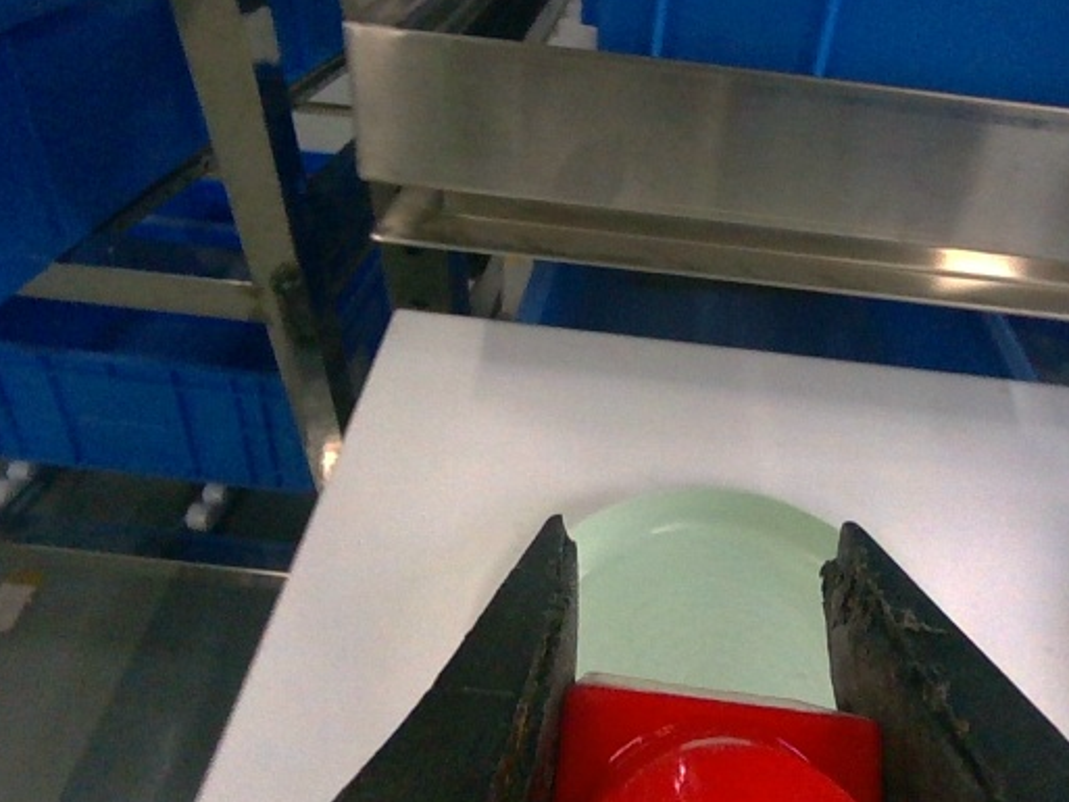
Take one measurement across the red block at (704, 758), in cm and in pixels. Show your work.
True size ≈ 3.1 cm
Endpoints: (559, 758), (880, 758)
Size in pixels = 880 - 559 = 321 px
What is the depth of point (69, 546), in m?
0.878
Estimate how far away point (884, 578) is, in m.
0.085
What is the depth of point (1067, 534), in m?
0.420
